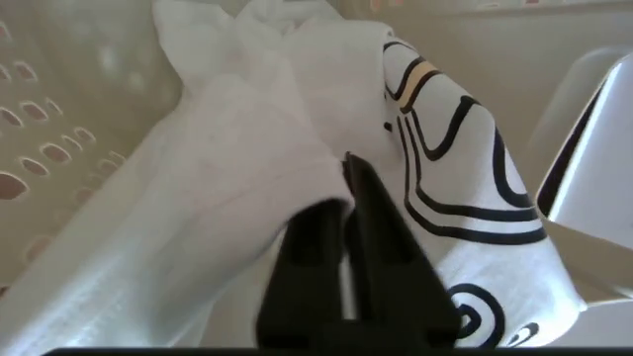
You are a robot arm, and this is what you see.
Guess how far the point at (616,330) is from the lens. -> about 19.0 in
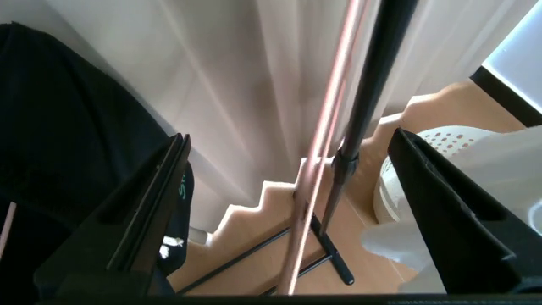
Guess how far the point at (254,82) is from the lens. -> about 22.9 in
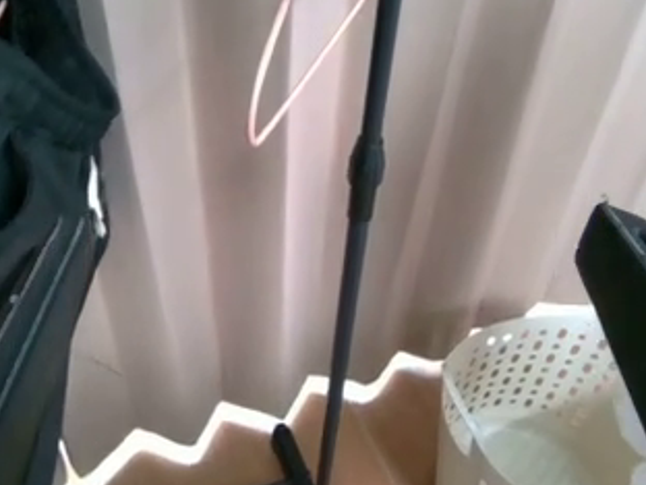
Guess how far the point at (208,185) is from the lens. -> about 38.4 in
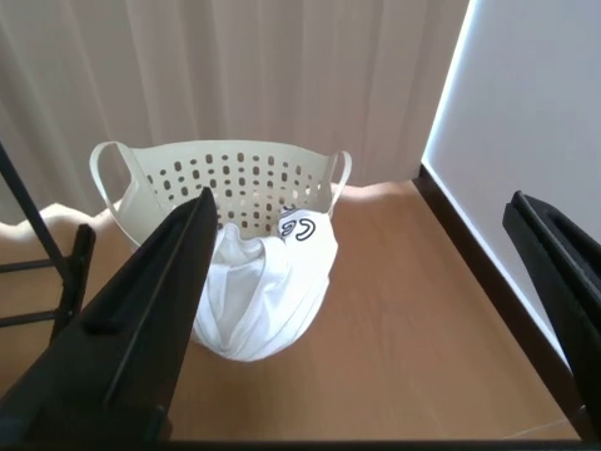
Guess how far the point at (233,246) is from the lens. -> about 26.8 in
